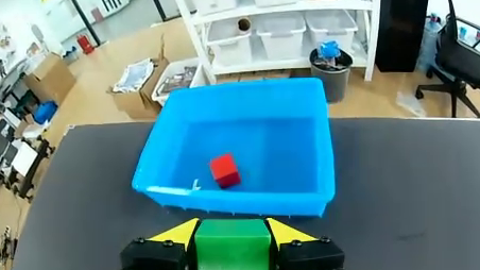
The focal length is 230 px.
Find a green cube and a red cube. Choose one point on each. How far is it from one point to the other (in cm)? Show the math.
Green cube: at (232, 248), depth ≈ 8.9 cm
Red cube: at (223, 166), depth ≈ 27.6 cm
Gap across the image ≈ 2.4 cm
Depth gap = 27.6 − 8.9 = 18.7 cm
Distance = √(gap across the image² + depth gap²) = √(2.4² + 18.7²) = 18.9 cm
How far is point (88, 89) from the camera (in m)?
2.21
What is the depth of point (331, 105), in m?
1.26
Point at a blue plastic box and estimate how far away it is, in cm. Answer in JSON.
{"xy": [270, 123], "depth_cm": 33.5}
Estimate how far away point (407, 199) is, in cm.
21.8
